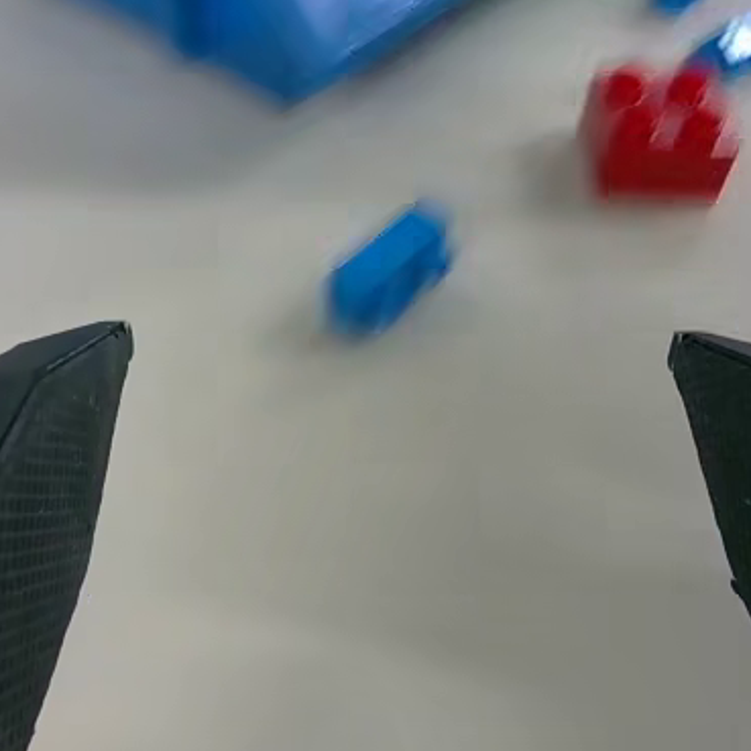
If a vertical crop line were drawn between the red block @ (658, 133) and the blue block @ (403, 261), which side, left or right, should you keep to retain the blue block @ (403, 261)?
Left

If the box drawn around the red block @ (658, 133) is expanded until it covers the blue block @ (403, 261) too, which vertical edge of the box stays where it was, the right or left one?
Right

